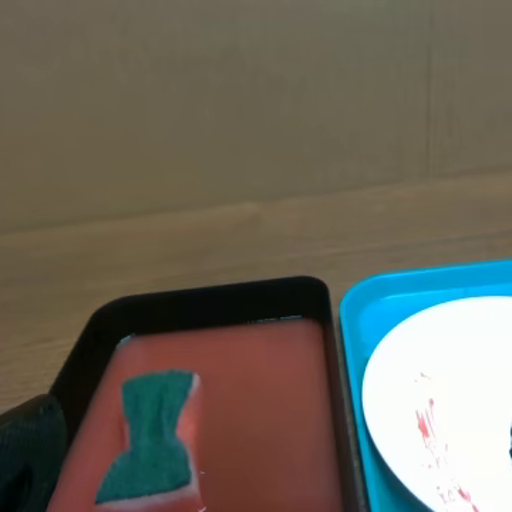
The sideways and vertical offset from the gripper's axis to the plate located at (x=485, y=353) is 13.6 cm to the right and 12.8 cm down.
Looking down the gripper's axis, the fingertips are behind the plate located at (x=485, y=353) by 18.7 cm.
